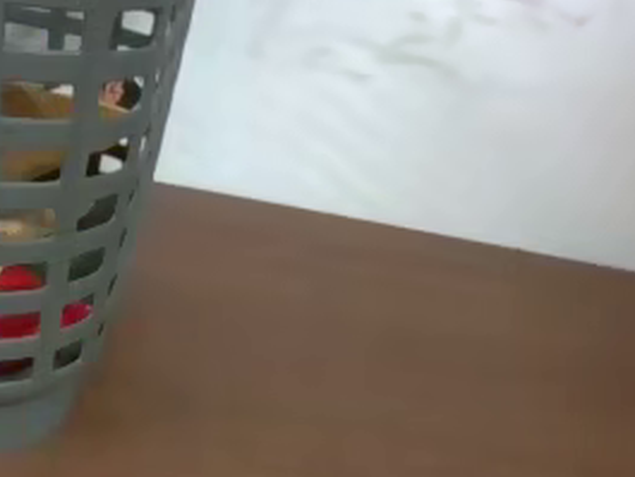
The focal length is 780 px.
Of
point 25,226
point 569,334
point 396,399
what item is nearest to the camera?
point 25,226

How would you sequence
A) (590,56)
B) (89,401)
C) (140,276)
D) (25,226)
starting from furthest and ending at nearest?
(590,56) > (140,276) > (89,401) > (25,226)

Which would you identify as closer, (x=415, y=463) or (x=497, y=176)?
(x=415, y=463)

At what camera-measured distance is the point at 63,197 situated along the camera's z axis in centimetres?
26.2

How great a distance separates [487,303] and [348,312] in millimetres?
116

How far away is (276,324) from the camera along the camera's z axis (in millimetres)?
472

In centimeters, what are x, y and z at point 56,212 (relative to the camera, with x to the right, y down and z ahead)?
(-9.1, -0.9, 26.4)

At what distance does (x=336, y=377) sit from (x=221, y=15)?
0.913ft

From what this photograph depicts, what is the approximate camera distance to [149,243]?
20.67 inches

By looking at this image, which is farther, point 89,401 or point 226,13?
point 226,13

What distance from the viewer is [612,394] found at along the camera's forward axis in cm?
49.0

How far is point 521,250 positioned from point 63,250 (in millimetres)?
462

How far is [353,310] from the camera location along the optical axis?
50.8 cm

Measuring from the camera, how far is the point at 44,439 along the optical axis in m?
0.339

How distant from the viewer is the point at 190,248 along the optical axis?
0.531 metres

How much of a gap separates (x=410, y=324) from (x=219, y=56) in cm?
24.0

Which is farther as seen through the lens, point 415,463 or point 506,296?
point 506,296

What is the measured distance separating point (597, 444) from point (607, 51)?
0.965 feet

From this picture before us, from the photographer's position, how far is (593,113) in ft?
1.992

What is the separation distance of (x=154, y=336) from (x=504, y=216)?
1.078 feet

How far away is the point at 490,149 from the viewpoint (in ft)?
2.022

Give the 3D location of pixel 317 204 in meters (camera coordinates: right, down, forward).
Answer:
(-0.001, -0.026, 0.631)

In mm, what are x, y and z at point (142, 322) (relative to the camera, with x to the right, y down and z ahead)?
(-101, 49, 441)
